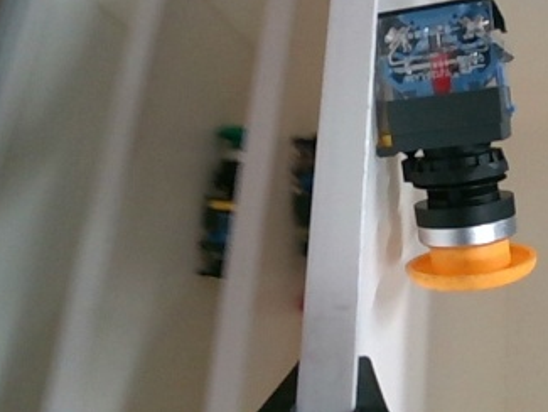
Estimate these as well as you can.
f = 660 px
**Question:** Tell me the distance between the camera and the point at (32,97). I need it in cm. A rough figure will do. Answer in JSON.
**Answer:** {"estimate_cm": 32}

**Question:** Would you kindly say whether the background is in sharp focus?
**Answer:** No, the background is blurry.

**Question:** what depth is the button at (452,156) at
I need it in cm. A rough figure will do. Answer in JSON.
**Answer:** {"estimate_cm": 20}

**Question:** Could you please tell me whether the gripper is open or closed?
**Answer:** It can't be clearly determined here.

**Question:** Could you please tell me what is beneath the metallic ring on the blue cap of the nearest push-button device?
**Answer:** The cap is actually orange, not blue.

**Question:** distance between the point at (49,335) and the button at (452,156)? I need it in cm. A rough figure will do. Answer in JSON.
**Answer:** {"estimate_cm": 22}

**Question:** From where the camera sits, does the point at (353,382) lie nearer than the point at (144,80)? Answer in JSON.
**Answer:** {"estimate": true}

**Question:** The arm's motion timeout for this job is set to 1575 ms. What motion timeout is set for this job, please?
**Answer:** 1575 ms

